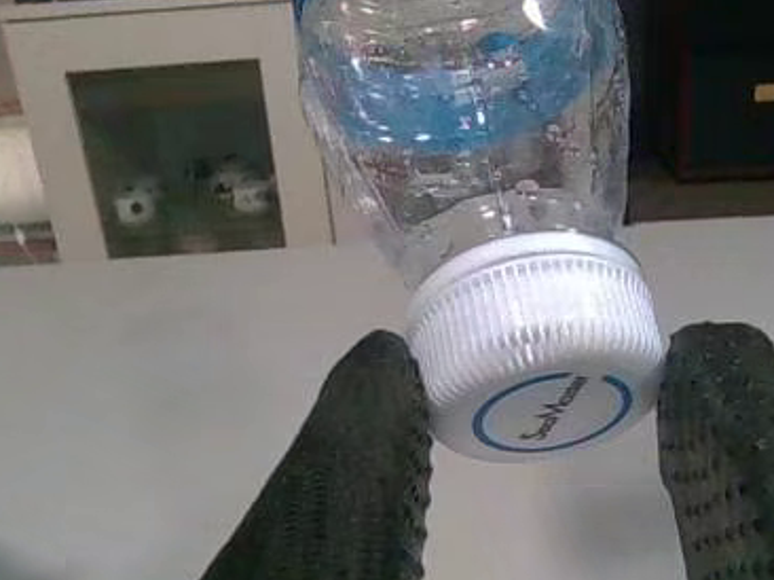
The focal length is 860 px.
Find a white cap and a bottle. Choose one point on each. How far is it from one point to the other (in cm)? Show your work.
White cap: at (536, 337), depth ≈ 9.2 cm
Bottle: at (464, 51), depth ≈ 11.8 cm
Difference in the image plane ≈ 4.0 cm
Depth difference = 11.8 − 9.2 = 2.6 cm
Distance = √(difference in the image plane² + depth difference²) = √(4.0² + 2.6²) = 4.8 cm
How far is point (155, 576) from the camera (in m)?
0.27
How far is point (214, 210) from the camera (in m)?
1.09
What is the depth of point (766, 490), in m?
0.07
